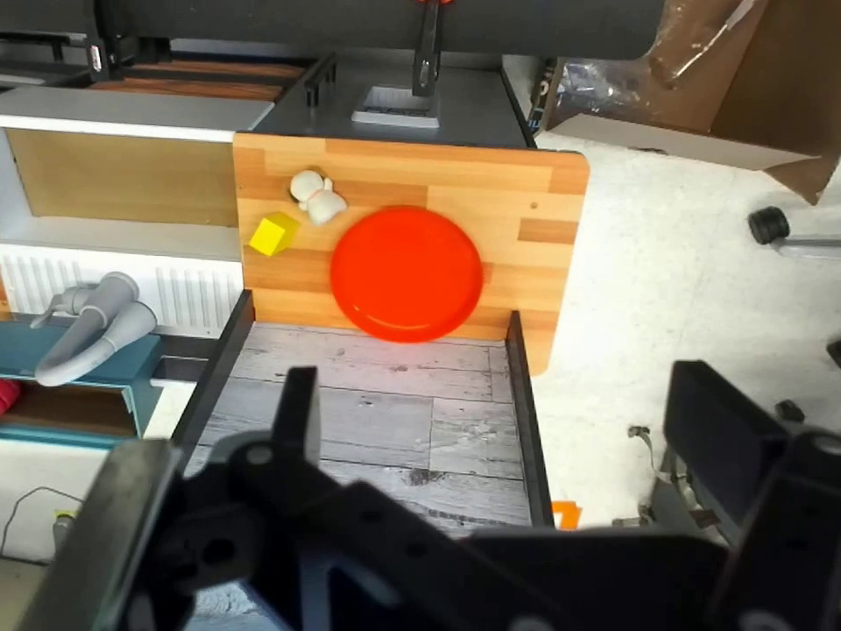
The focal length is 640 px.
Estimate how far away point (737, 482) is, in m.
0.13
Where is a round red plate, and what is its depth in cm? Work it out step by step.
Pixel: (407, 273)
Edges: (329, 274), (484, 274)
Span in pixels = 484 - 329 = 155 px
True span ≈ 18.3 cm
Depth = focal length · true span / span in pixels = 640 · 18.3 / 155 = 75.6 cm
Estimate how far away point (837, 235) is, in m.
1.22
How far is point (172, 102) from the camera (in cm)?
81.7
